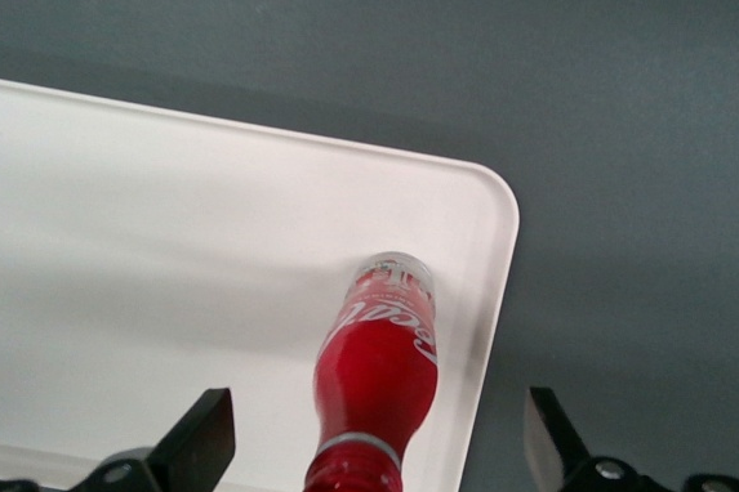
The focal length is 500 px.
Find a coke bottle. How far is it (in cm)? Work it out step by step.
Location: (377, 396)
Opposite edges: (314, 390), (432, 404)
Span in pixels = √((432 − 314)² + (404 − 390)²) = 119 px
True span ≈ 4.4 cm
Depth = focal length × true span / span in pixels = 500 × 4.4 / 119 = 18.5 cm
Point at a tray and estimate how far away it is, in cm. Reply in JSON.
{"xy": [143, 305], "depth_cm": 31.4}
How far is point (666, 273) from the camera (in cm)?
31.0
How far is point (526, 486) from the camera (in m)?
0.34
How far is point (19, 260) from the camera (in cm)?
30.9
